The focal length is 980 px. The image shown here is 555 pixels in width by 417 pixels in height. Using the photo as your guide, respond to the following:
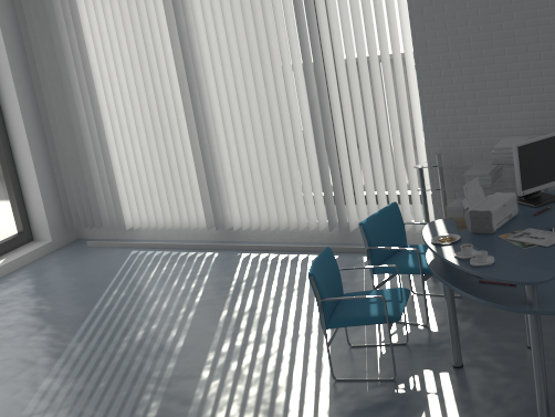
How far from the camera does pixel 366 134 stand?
8.66 meters

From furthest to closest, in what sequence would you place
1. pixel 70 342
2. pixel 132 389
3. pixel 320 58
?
pixel 320 58 → pixel 70 342 → pixel 132 389

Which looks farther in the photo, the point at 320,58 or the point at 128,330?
the point at 320,58

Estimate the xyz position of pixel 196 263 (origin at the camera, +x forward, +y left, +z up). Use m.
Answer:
(8.79, 0.73, -0.50)

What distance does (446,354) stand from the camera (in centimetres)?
614

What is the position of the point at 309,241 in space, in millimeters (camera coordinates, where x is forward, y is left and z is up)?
(8843, -280, -300)

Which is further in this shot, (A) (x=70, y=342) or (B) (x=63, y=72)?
(B) (x=63, y=72)

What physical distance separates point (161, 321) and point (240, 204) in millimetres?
1771

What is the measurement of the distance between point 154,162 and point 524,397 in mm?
4834

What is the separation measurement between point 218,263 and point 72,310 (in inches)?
54.0

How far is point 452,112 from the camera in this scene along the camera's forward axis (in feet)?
24.8

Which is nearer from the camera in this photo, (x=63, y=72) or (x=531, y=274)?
(x=531, y=274)

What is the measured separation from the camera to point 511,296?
16.0 feet

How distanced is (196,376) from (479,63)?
3.10 m

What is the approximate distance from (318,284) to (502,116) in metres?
2.34

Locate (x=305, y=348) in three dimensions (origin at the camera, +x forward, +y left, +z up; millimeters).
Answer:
(6567, -187, -941)

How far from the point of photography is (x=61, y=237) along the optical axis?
1014 cm

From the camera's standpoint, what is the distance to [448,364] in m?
6.00

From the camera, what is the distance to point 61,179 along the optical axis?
1005 centimetres

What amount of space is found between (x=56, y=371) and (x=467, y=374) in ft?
9.49

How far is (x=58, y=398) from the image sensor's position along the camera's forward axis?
6.42 meters

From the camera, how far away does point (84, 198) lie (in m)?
9.91

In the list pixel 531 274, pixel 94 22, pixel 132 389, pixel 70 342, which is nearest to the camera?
pixel 531 274
